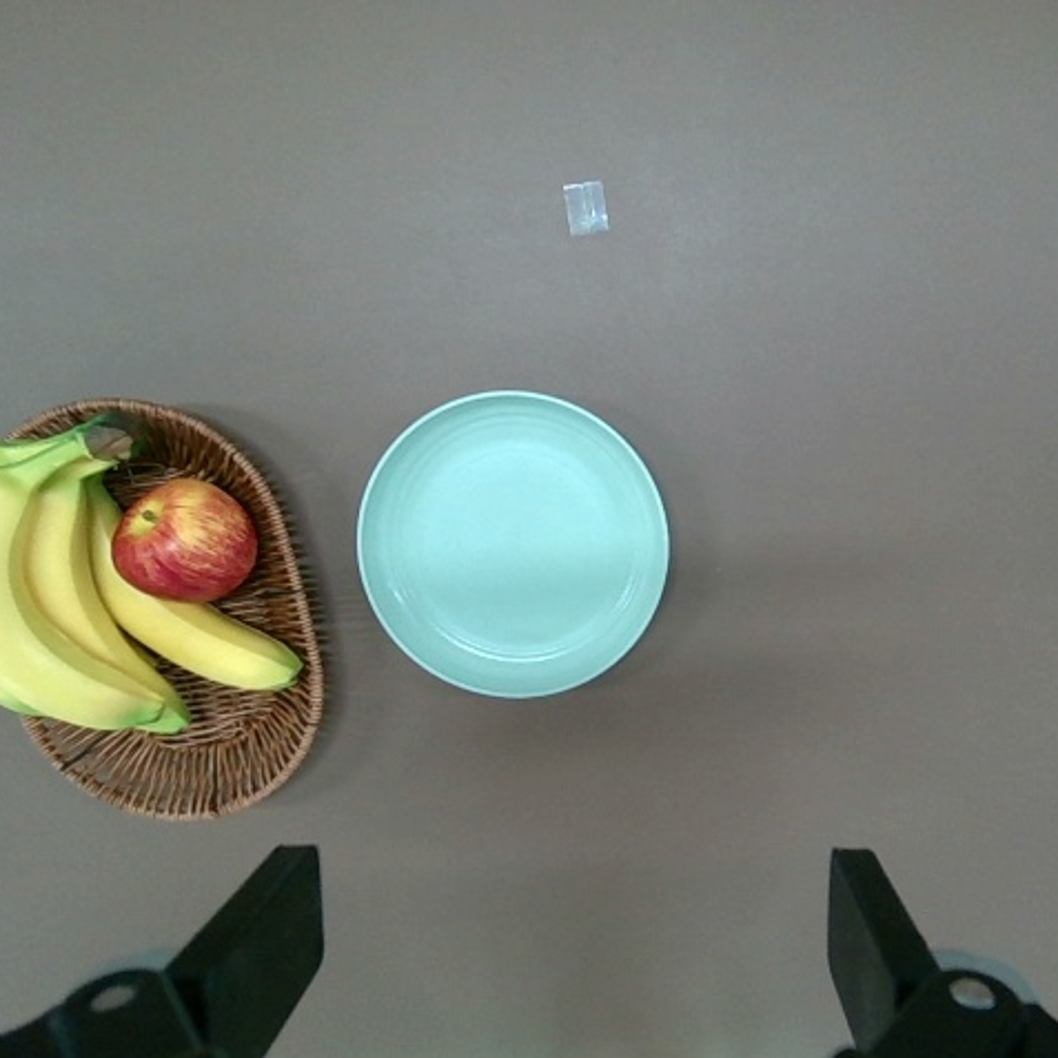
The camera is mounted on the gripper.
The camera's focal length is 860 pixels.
<question>Would a 90 millimetres slot accommodate the mint-green plate at pixel (515,533) widthwise?</question>
<answer>no</answer>
